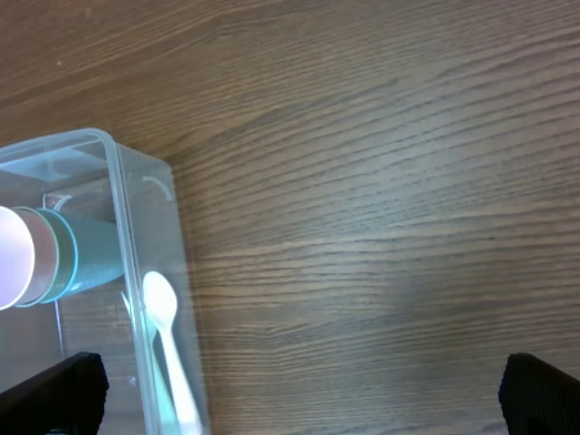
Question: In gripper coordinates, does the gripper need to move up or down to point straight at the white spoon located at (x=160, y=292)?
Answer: down

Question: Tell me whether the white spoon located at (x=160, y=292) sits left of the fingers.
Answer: Yes.

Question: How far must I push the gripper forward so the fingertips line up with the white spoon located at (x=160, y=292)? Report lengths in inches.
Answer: 10.5

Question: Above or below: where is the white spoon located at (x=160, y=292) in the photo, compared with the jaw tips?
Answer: Above.

